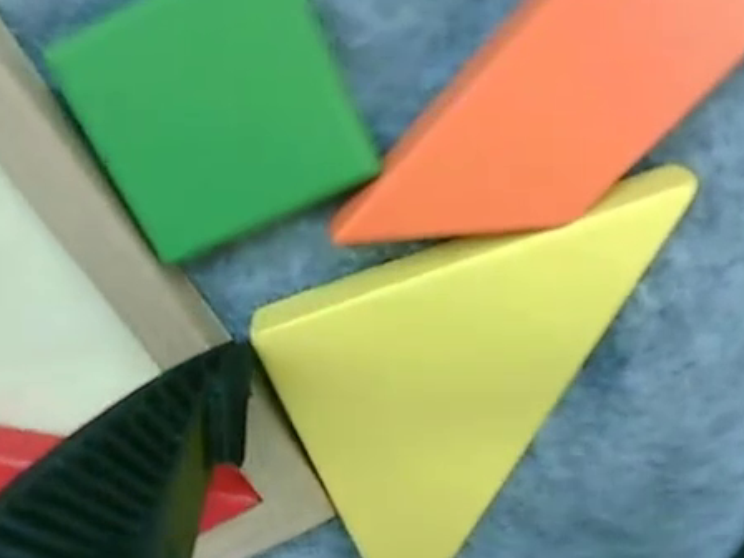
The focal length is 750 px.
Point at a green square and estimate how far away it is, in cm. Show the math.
Location: (206, 95)
Edge pixels: (103, 163), (327, 51)
Size in pixels = sqrt((327 - 103)^2 + (163 - 51)^2) = 250 px
True size ≈ 3.4 cm
Depth = focal length * true size / size in pixels = 750 * 3.4 / 250 = 10.2 cm
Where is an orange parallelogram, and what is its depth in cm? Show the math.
Location: (620, 42)
Edge pixels: (504, 25), (636, 160)
Size in pixels = sqrt((636 - 504)^2 + (160 - 25)^2) = 189 px
True size ≈ 2.5 cm
Depth = focal length * true size / size in pixels = 750 * 2.5 / 189 = 9.9 cm
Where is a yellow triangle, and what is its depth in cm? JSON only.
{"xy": [417, 369], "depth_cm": 11.5}
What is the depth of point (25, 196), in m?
0.106
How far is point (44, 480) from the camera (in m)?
0.087
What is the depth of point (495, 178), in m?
0.101
